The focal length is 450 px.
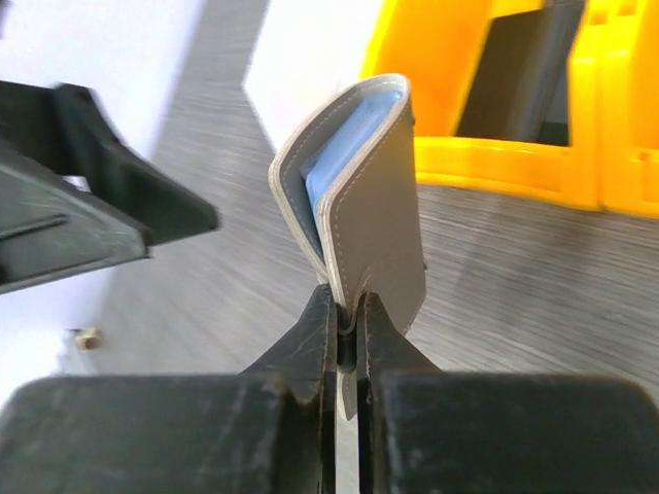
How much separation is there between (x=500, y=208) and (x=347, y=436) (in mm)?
180

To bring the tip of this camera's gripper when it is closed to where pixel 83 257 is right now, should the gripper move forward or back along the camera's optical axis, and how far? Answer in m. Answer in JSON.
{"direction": "forward", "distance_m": 0.043}

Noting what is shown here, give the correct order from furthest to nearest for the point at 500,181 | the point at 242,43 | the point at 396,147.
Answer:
the point at 242,43, the point at 500,181, the point at 396,147

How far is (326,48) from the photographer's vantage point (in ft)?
1.149

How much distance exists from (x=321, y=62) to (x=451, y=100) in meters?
0.125

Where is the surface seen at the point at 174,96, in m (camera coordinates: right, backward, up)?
(-0.221, -0.652, 0.216)

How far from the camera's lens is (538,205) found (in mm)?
230

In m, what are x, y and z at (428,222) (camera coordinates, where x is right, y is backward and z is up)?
(0.064, -0.280, 0.015)

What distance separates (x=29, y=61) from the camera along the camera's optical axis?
609 mm

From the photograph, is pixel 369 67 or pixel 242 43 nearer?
pixel 369 67

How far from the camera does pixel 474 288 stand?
24.7cm

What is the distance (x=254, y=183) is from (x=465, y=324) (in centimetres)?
26.8

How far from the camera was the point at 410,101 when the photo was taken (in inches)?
5.35

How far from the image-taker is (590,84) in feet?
0.496

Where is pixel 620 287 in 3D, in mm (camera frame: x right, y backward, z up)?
(133, -193, -19)

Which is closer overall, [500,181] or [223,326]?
[500,181]

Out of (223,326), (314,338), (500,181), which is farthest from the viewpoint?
(223,326)

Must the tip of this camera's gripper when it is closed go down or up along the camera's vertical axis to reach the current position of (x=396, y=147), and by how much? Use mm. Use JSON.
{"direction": "up", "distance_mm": 47}

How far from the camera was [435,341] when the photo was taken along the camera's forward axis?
0.848 feet

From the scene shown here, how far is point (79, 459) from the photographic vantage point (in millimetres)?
32

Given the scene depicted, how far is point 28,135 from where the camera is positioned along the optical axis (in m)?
0.237

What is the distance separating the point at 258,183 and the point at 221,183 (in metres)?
0.074

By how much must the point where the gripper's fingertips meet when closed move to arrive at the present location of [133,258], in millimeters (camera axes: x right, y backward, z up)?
(-87, -38, 12)

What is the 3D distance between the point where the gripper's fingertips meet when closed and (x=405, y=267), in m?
0.023

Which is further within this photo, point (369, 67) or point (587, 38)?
point (369, 67)

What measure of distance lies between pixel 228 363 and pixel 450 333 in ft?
0.757

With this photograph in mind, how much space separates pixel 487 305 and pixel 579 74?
5.04 inches
